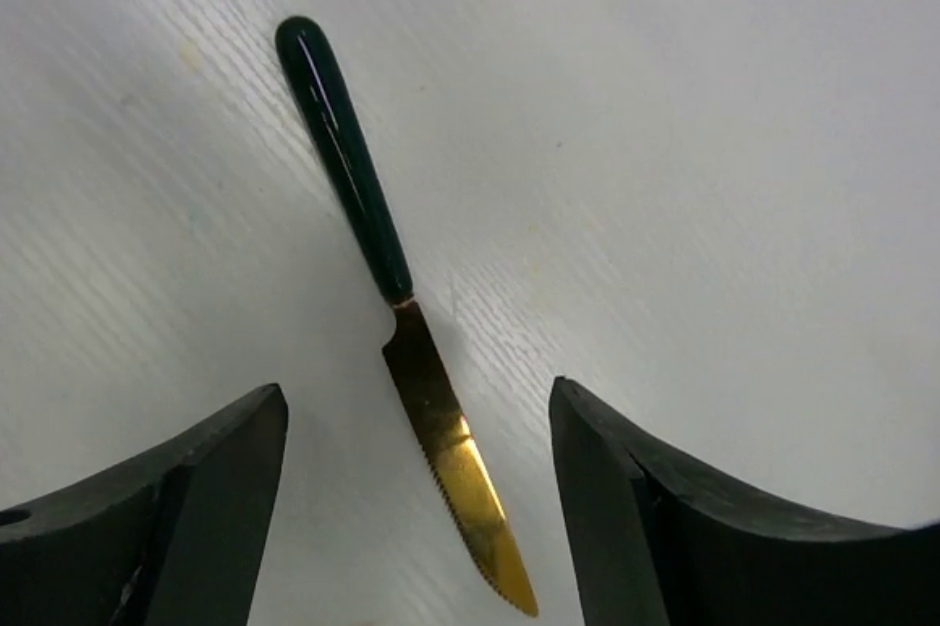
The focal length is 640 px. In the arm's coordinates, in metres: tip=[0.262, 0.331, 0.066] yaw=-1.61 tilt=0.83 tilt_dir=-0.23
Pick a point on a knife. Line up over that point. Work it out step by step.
Knife: at (389, 269)
Going straight down, the gripper lands at: (395, 372)
Offset right in the picture ≈ -0.002 m
Offset up in the picture ≈ 0.030 m
Picture right, in the arm's axes = (cos(yaw), sin(yaw)) = (cos(-1.61), sin(-1.61)) = (-0.039, -0.999)
Picture up, in the arm's axes = (-sin(yaw), cos(yaw)) = (0.999, -0.039)
Move = offset right × picture right + offset up × picture up = -0.002 × (-0.039, -0.999) + 0.030 × (0.999, -0.039) = (0.030, 0.001) m
New position = tip + move = (0.262, 0.331) + (0.030, 0.001) = (0.292, 0.332) m
Length of the move = √(0.030² + 0.001²) = 0.030 m
Lined up already (within 0.02 m)? 0.030 ≥ 0.02, so no
